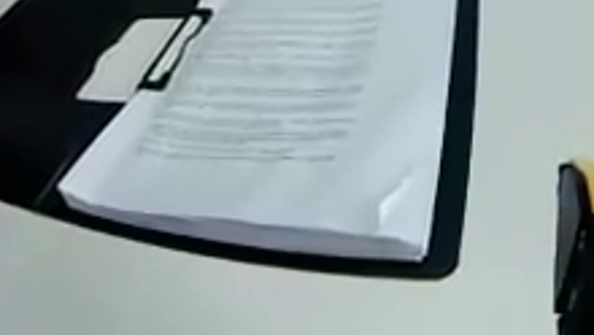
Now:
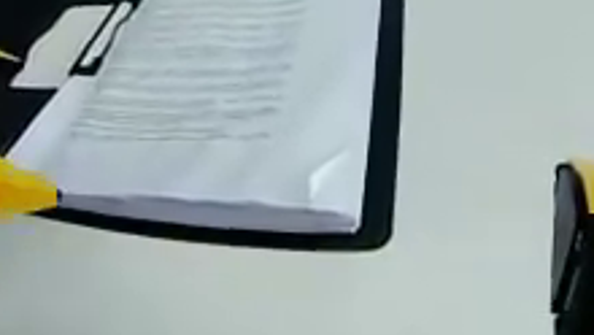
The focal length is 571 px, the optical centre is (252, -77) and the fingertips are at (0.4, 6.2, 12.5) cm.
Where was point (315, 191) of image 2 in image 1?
[384, 217]
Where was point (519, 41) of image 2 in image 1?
[592, 65]
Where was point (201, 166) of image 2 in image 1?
[268, 188]
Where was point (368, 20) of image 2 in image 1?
[441, 40]
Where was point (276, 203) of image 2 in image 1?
[344, 229]
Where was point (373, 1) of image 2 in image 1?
[447, 20]
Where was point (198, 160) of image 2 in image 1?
[266, 182]
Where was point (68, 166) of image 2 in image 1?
[135, 183]
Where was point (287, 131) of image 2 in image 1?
[356, 154]
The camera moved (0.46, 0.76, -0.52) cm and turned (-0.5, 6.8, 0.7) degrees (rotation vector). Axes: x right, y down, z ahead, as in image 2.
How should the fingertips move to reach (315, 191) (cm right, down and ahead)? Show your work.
In image 1: (384, 217)
Lens distortion: too large to triangulate
Depth ≈ 24.8 cm
Right of the camera ≈ 3.0 cm
Down from the camera ≈ 12.7 cm
Offset = (right, down, depth) - fingertips = (3.0, 12.7, 24.8) - (0.4, 6.2, 12.5) = (2.6, 6.5, 12.3) cm
Is that point where the fingertips would close? no
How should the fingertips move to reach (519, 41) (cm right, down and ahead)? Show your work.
In image 1: (592, 65)
Lens distortion: too large to triangulate
Depth ≈ 31.7 cm
Right of the camera ≈ 16.4 cm
Down from the camera ≈ 7.3 cm
Offset = (right, down, depth) - fingertips = (16.4, 7.3, 31.7) - (0.4, 6.2, 12.5) = (16.0, 1.1, 19.2) cm
Is that point where the fingertips would close? no
